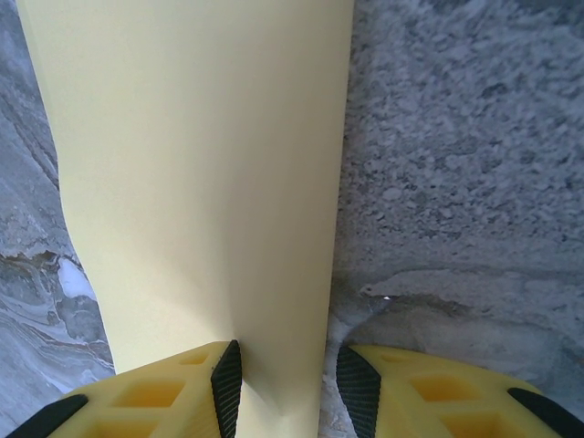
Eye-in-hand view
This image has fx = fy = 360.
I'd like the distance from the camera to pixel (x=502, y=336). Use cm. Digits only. 7.1
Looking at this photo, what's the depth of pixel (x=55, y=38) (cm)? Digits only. 9.0
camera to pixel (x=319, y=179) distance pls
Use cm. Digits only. 7.4
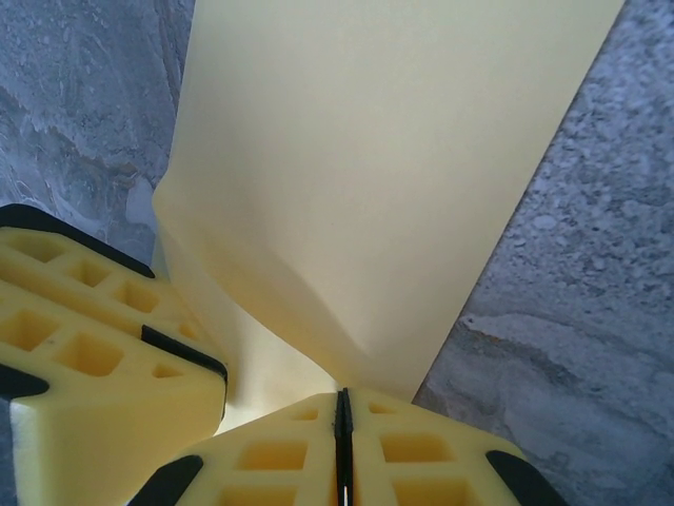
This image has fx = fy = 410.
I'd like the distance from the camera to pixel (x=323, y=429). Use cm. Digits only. 7.2
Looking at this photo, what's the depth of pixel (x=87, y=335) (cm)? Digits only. 8.1
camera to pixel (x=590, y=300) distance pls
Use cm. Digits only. 6.9
